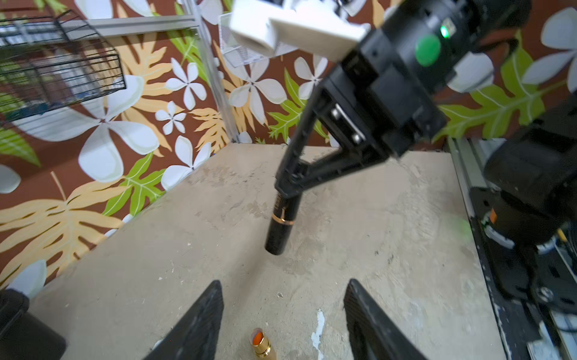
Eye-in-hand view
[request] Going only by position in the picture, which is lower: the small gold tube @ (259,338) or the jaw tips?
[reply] the small gold tube @ (259,338)
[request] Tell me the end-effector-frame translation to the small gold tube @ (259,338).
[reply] 2.9cm left, then 15.1cm down, then 5.6cm forward
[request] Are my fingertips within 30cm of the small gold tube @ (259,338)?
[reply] yes
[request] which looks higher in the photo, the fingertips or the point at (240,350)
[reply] the fingertips
